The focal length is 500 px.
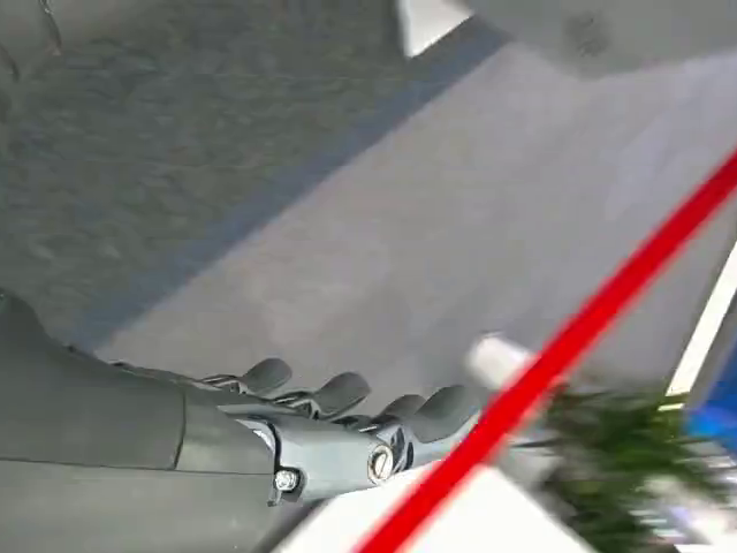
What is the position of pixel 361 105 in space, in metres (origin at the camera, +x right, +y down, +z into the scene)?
(-0.022, -0.445, 1.300)

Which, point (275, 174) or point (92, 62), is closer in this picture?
point (92, 62)

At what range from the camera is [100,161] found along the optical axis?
905 millimetres

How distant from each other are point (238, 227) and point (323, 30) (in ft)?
1.616

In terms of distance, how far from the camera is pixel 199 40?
94.4 cm

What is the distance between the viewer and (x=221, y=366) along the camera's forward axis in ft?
4.302

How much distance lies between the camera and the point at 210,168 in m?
1.068

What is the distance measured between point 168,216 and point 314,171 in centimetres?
40.0

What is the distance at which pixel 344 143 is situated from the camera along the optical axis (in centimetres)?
131.3

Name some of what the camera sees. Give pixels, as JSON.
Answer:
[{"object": "red strip", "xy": [602, 312]}]

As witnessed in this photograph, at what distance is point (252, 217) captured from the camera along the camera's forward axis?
1196 mm

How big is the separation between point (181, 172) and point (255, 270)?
1.085 ft

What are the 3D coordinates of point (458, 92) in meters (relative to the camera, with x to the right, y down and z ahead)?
(0.274, -0.565, 1.555)

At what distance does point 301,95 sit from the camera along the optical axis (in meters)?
1.157

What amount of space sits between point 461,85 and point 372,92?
0.378 meters

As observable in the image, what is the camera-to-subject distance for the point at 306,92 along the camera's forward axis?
46.02 inches

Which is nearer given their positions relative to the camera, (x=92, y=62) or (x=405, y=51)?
(x=92, y=62)
